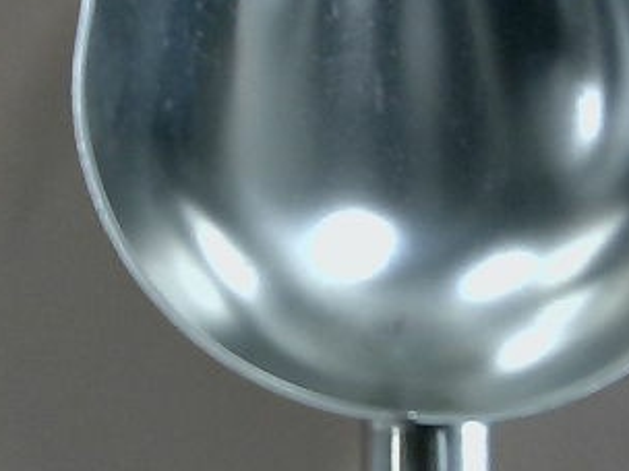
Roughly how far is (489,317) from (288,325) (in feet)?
0.094

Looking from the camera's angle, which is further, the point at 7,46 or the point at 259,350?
the point at 7,46

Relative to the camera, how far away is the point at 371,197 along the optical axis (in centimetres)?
14.2

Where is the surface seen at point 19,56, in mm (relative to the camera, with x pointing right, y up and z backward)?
(-77, 47, -254)

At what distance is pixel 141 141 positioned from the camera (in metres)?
0.143

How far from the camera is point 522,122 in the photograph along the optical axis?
0.145 metres

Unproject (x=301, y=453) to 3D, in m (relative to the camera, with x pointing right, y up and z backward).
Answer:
(-0.003, -0.056, -0.244)

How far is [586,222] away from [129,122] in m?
0.070

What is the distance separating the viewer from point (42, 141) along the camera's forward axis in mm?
253

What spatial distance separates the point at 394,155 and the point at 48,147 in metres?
0.137

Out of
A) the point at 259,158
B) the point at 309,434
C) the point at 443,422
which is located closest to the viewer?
the point at 443,422

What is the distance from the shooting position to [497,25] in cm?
14.8

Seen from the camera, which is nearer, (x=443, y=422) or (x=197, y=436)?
(x=443, y=422)

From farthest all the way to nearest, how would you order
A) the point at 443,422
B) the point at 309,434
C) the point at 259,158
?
the point at 309,434
the point at 259,158
the point at 443,422

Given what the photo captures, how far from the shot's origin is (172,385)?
0.813 ft

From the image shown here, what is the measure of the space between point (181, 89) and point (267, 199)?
0.022m

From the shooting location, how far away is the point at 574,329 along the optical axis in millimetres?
136

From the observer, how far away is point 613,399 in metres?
0.239

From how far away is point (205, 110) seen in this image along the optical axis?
0.475 feet

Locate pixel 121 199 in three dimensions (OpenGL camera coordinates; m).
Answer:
(-0.028, 0.005, -0.141)

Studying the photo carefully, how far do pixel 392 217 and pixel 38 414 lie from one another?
0.146 m
